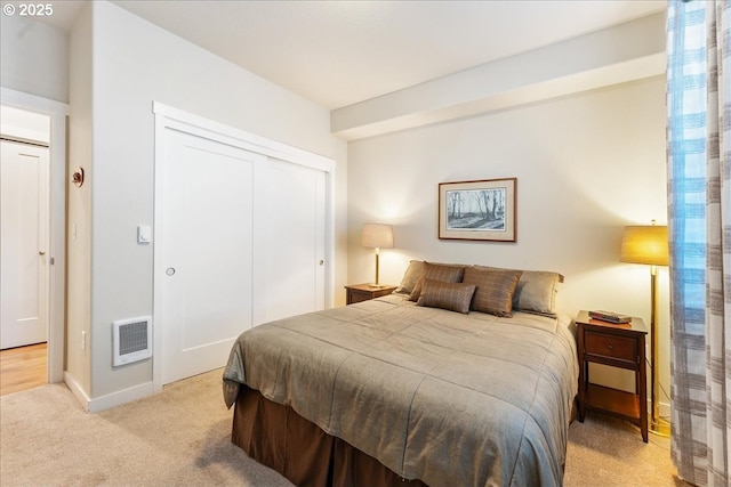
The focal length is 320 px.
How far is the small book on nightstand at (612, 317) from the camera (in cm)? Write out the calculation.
Edges: (588, 312), (631, 321)
True span: about 30.0 cm
Apparent span = sqrt((631 - 588)^2 + (321 - 312)^2) = 44 px
Distance = focal length * true span / apparent span = 320 * 30.0 / 44 = 218.2 cm
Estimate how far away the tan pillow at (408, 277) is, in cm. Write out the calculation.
Edges: (419, 260), (404, 294)
True span: about 36.5 cm
Apparent span = sqrt((419 - 404)^2 + (294 - 260)^2) = 37 px
Distance = focal length * true span / apparent span = 320 * 36.5 / 37 = 315.7 cm
